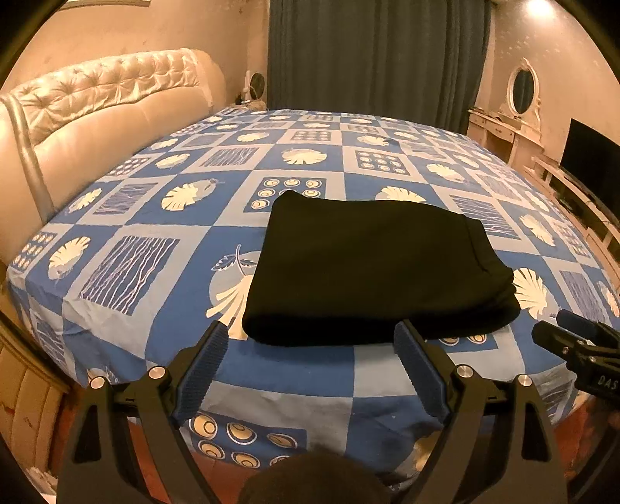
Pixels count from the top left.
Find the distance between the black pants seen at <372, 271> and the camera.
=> 23.3 cm
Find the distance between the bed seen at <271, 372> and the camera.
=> 20.0 cm
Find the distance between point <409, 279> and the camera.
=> 22.5 cm
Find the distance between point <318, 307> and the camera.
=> 19.9 cm
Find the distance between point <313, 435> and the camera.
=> 17.3 cm
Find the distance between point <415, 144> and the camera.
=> 85.0 cm
